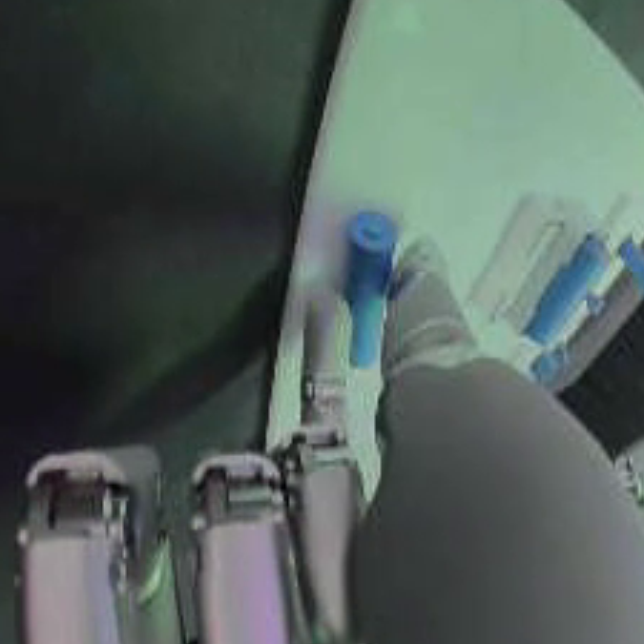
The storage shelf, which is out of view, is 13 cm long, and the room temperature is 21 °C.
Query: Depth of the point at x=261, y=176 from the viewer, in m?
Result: 0.096 metres.
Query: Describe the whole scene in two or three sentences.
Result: A robot hand with silvery, jointed fingers reaches in from the bottom of the view, with a blue cylindrical object between two of its fingertips. A pale, greenish-white surface lies beneath it, and more blue and grey parts are at the right. The area to the left is dark and blurry.
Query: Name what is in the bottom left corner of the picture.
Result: Metallic robot fingers
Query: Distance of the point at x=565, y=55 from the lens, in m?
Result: 0.112 metres.
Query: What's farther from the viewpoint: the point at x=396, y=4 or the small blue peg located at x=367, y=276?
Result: The small blue peg located at x=367, y=276.
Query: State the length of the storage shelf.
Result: The storage shelf is 13 cm long.
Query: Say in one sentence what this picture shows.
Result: A robotic hand with metallic fingers is at the edge of a pale surface, with a blue cylindrical object between its fingertips.
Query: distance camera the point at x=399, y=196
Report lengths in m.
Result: 0.122 metres.
